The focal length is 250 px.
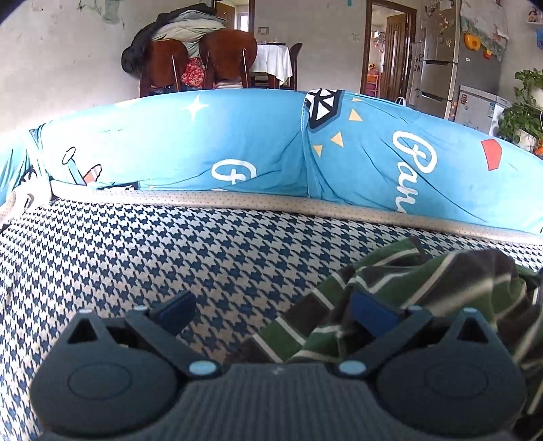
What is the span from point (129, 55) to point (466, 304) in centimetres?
181.8

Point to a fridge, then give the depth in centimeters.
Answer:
[441,68], 157.3 centimeters

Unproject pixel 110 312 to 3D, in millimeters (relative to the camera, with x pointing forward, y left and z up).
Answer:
(237, 193, -91)

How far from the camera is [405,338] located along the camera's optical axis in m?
0.072

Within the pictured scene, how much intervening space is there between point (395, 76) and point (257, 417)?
4.655 m

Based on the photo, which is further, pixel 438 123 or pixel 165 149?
pixel 165 149

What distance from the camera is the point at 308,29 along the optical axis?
290.4 centimetres

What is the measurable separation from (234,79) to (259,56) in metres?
0.336

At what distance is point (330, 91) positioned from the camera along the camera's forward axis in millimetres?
364

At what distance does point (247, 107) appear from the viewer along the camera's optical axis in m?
0.364

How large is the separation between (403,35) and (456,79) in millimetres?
2453

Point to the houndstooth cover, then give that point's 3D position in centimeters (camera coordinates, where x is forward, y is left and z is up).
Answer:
[170, 244], at (32.5, 14.6, -1.3)

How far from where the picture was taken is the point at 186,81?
1.336 m

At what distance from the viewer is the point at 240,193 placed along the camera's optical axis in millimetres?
399

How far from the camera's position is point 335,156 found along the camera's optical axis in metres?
0.369

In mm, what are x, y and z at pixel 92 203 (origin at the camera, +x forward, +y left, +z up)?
(401, 366, 60)

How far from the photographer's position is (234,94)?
36.6 cm

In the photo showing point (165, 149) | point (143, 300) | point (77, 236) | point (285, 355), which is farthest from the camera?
point (165, 149)

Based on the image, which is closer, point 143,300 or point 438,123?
point 143,300
